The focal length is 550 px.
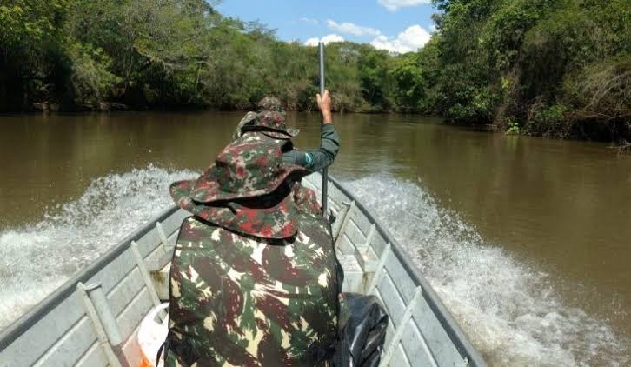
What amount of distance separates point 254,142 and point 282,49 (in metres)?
58.0

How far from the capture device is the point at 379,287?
13.8 feet

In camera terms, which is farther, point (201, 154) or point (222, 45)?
point (222, 45)

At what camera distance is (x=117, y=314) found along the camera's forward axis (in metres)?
3.57

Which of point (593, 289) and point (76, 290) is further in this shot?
point (593, 289)

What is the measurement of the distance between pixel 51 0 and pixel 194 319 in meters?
29.4

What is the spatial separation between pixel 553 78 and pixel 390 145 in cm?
746

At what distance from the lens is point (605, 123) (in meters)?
21.0

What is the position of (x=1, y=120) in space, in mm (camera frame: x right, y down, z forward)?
(-14382, -2884, 25016)

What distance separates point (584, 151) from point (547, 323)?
15.4 meters

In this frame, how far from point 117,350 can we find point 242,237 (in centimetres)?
175

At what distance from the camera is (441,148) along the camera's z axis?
2131cm

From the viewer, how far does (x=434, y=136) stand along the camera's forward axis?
26.2 meters

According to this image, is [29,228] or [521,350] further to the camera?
[29,228]

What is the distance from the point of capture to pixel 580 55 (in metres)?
21.2

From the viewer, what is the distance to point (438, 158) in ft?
60.2

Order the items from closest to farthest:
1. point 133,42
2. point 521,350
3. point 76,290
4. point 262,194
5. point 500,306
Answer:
point 262,194
point 76,290
point 521,350
point 500,306
point 133,42

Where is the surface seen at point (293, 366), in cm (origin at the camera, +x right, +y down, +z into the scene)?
(-9, 72, 214)

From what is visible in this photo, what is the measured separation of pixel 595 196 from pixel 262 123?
10.8 meters

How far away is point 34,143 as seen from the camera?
18.2m

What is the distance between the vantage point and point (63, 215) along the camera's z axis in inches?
364

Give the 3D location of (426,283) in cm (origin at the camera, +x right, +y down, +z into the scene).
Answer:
(69, 62, 338)

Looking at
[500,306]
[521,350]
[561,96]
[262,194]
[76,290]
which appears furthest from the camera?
[561,96]
